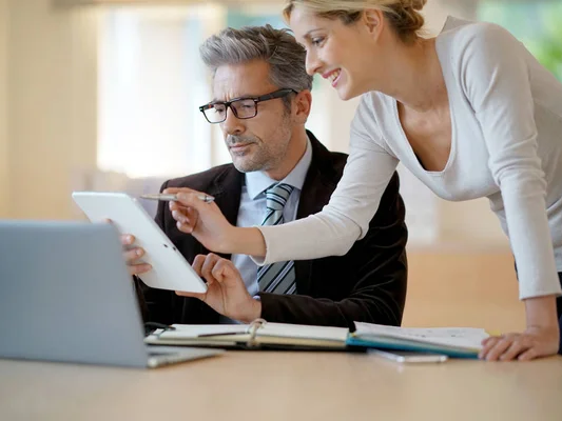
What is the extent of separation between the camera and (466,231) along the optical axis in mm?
5310

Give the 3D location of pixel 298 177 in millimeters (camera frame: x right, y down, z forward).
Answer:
(46, -85, 2082)

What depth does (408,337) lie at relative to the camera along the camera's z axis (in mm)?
1295

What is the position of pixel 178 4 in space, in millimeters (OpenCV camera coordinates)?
(-691, -1393, 5517)

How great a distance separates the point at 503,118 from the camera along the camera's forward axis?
4.50 feet

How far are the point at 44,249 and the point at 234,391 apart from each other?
1.06ft

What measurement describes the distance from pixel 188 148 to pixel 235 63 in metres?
3.59

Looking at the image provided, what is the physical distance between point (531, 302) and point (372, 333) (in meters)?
0.26

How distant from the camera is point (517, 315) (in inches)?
172

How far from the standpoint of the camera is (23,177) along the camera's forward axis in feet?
18.9

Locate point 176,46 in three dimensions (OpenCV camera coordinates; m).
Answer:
(-0.71, -1.12, 5.58)

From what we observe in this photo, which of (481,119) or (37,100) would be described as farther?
(37,100)

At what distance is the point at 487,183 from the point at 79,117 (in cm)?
460

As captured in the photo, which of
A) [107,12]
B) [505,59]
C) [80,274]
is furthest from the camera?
[107,12]

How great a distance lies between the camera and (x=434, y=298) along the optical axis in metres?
4.74

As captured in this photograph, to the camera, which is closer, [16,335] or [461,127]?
[16,335]

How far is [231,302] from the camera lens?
160 centimetres

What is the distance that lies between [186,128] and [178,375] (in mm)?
4555

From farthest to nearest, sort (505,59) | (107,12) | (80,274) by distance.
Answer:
(107,12)
(505,59)
(80,274)

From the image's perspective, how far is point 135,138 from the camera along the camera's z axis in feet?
18.5

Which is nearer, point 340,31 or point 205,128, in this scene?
point 340,31

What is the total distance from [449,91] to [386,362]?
1.84 ft

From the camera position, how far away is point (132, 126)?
5.65m
